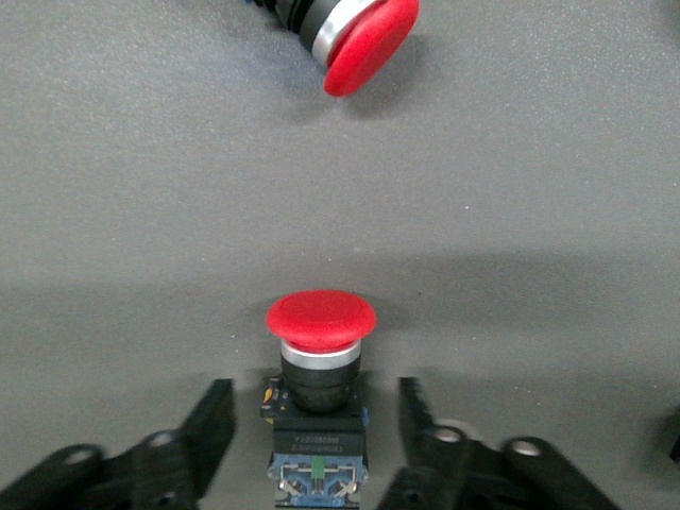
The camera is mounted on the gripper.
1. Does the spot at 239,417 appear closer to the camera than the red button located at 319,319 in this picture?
nope
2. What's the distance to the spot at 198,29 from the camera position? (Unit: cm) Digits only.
14.8
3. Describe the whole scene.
Two push-button switches with red mushroom-shaped caps lie on a plain grey surface, one at the top edge and one near the bottom centre. The black jaws of an open gripper reach in from the bottom, on either side of the lower switch. Part of a small dark object is also visible at the right edge.
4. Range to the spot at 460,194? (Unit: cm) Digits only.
16.1
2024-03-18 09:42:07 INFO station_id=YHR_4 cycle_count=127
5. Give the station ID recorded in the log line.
The station ID is YHR_4.
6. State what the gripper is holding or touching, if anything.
Nothing; its jaws are open.
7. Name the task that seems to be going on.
Picking up a push-button switch
